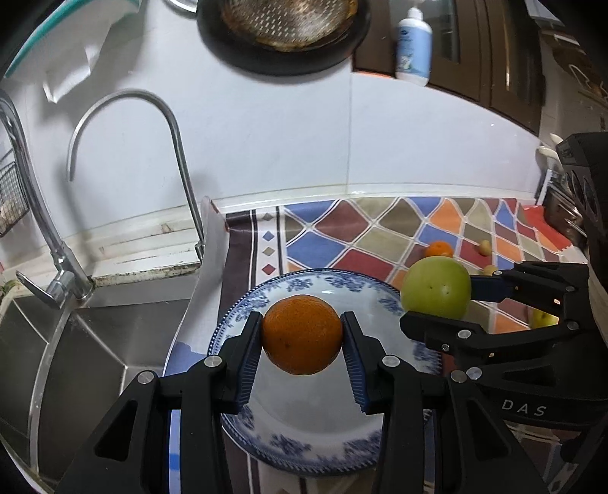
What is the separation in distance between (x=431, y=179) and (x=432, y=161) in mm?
38

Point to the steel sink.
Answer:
(76, 342)

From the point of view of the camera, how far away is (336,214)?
360 millimetres

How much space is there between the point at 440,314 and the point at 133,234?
437mm

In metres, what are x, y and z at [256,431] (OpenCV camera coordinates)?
(-0.035, 0.132, 0.141)

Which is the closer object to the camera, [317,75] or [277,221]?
[317,75]

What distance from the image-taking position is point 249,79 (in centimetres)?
23.8

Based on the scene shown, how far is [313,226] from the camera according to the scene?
1.201ft

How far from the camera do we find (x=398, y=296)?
24.1 centimetres

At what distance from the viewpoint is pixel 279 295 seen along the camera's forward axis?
10.03 inches

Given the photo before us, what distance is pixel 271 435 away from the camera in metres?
0.139

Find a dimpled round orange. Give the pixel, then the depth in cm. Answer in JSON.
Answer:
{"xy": [302, 334], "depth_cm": 9.8}

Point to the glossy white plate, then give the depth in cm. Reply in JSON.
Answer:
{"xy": [304, 437], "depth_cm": 14.0}

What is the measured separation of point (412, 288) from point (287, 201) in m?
0.253

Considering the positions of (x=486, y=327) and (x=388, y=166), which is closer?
(x=486, y=327)

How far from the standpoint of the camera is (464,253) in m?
0.316

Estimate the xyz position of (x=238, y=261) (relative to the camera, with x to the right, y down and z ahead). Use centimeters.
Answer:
(-8.5, 0.4, 31.1)

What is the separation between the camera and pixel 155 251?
1.120ft

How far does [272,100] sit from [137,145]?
21.0 cm

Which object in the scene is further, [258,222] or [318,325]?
[258,222]
